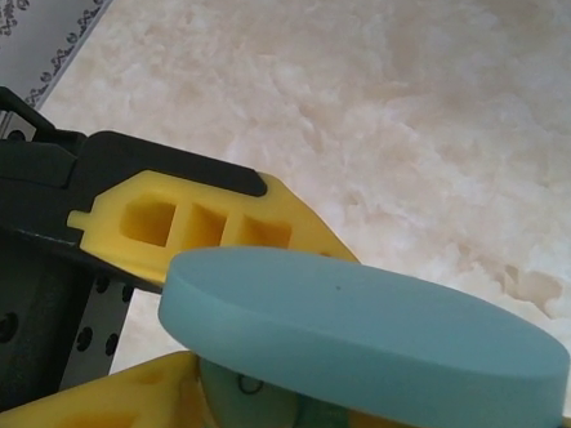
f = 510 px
- Is the fingertip distance to the light-blue case near 364,340 shorter than 1.7 cm?
- no
